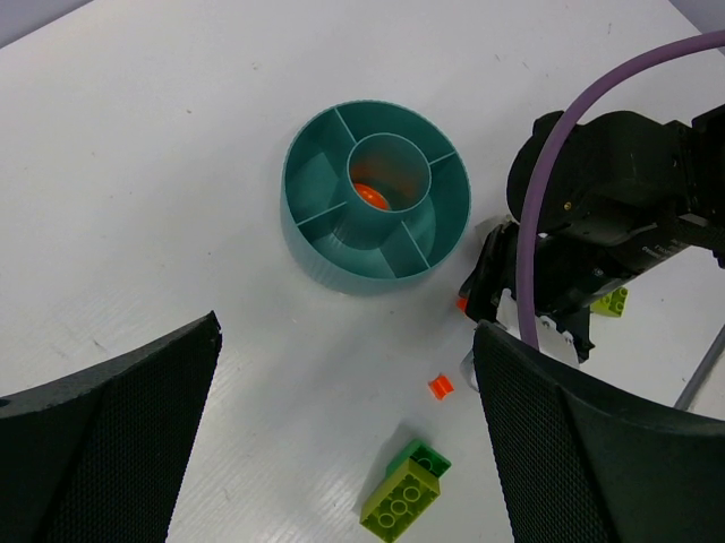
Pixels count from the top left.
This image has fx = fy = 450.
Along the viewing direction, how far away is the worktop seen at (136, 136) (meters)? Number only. 0.402
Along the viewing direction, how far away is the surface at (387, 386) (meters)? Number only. 0.399
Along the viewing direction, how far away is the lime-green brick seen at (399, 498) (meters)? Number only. 0.346
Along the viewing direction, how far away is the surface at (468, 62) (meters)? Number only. 0.502
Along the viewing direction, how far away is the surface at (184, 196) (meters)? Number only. 0.399
